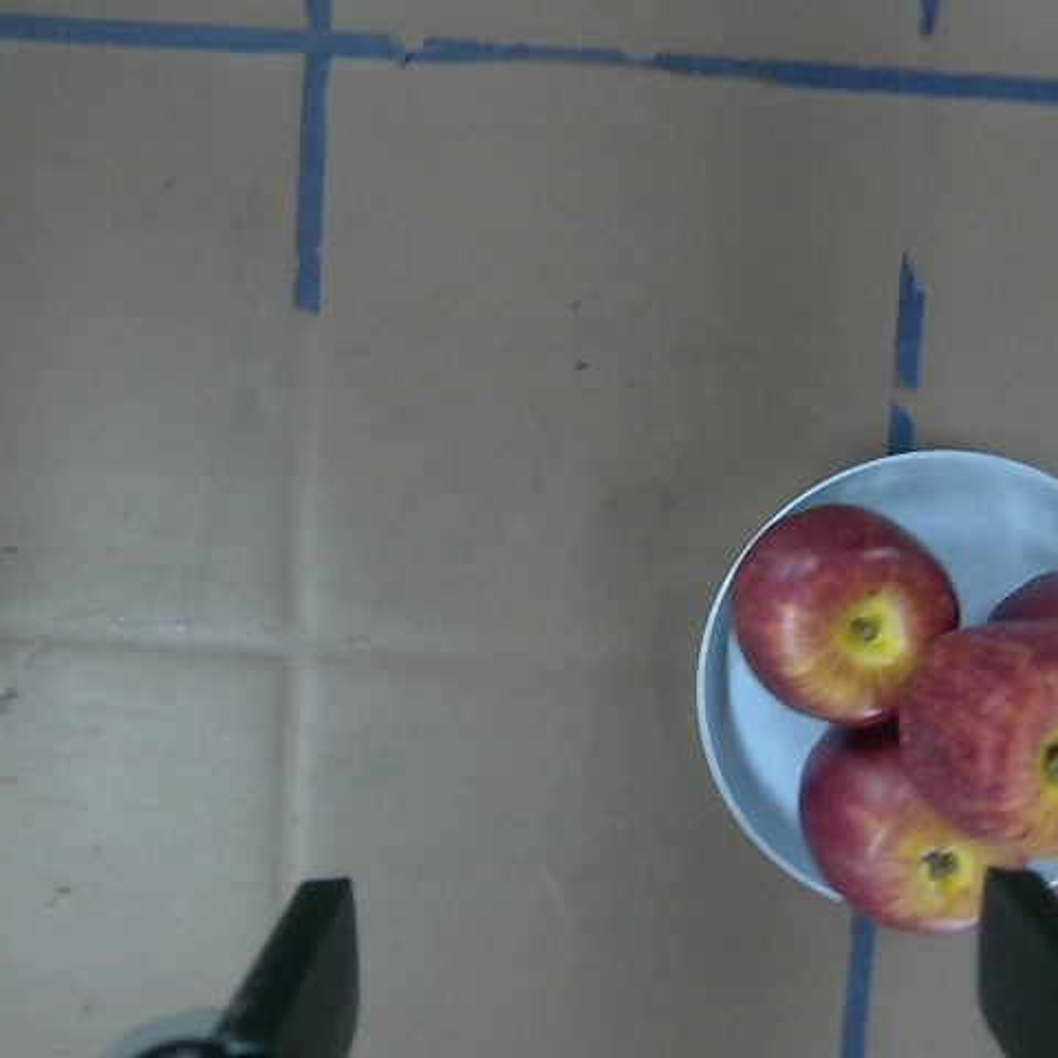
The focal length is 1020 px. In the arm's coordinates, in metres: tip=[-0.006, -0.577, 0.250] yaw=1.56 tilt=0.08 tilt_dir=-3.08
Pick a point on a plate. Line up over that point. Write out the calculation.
Plate: at (995, 519)
Where the gripper would land: (623, 666)
Gap right in the image ≈ 0.145 m
Gap up in the image ≈ 0.057 m
Image right, in the arm's axes = (cos(yaw), sin(yaw)) = (cos(1.56), sin(1.56)) = (0.011, 1.000)
Image up, in the arm's axes = (-sin(yaw), cos(yaw)) = (-1.000, 0.011)
Move = gap right × image right + gap up × image up = 0.145 × (0.011, 1.000) + 0.057 × (-1.000, 0.011) = (-0.055, 0.146) m
Goal = tip + move = (-0.006, -0.577) + (-0.055, 0.146) = (-0.061, -0.431) m
Distance to move = √((-0.055)² + 0.146²) = 0.156 m
Already lined up (within 0.02 m)? 0.156 ≥ 0.02, so no
